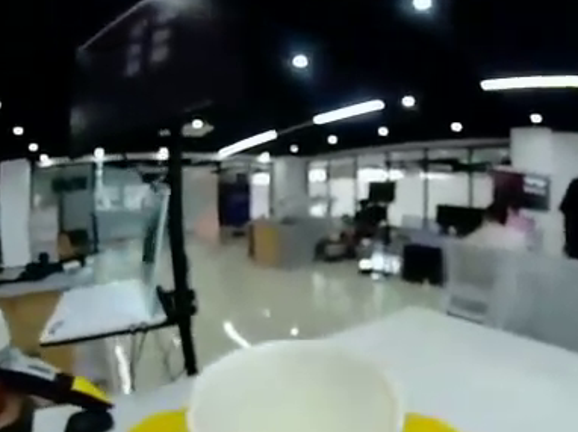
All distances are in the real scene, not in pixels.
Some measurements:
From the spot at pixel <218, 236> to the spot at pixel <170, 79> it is 566.8cm.
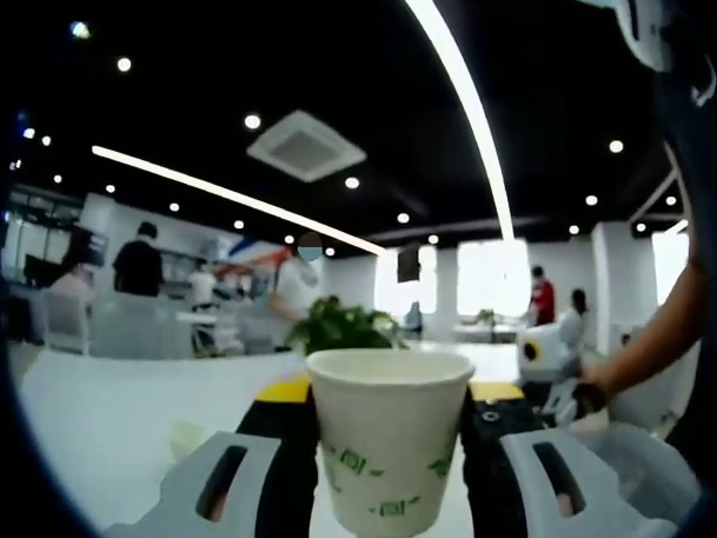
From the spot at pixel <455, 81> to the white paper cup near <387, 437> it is 188.7cm.
